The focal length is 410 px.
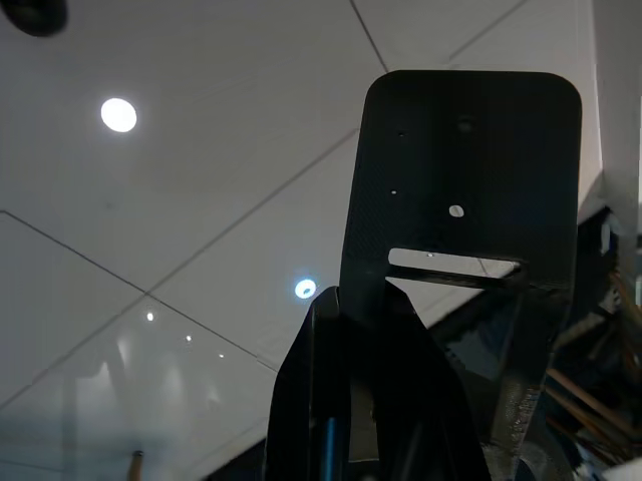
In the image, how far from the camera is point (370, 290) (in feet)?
0.29

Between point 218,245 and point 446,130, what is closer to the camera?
point 446,130

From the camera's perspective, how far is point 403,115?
92 mm

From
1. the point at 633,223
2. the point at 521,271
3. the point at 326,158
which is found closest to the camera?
the point at 521,271

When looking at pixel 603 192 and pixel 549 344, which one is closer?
pixel 549 344

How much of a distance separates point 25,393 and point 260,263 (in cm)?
56.8

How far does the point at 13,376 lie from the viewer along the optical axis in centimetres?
81.9

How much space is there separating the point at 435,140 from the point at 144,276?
2.411ft

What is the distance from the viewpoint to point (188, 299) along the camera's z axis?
82.8cm

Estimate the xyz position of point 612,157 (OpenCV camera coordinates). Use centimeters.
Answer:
(65.1, -17.4, 90.2)

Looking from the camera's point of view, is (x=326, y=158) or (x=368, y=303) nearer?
(x=368, y=303)

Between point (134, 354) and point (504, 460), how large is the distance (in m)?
0.92

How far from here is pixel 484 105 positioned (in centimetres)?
9.1

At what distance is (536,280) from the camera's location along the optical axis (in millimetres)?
86

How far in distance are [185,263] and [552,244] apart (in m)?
0.75

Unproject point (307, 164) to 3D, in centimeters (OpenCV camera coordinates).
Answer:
(-2.5, -12.4, 71.0)

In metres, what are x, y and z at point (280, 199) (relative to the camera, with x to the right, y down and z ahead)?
(-0.076, -0.065, 0.743)

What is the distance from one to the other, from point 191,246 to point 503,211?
2.274 feet

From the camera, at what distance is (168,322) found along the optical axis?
0.86m

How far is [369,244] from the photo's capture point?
8.9 centimetres

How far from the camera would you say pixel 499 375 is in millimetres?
94

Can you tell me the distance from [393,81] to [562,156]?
4.0 cm

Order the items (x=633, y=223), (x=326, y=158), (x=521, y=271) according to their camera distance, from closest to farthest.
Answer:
1. (x=521, y=271)
2. (x=326, y=158)
3. (x=633, y=223)
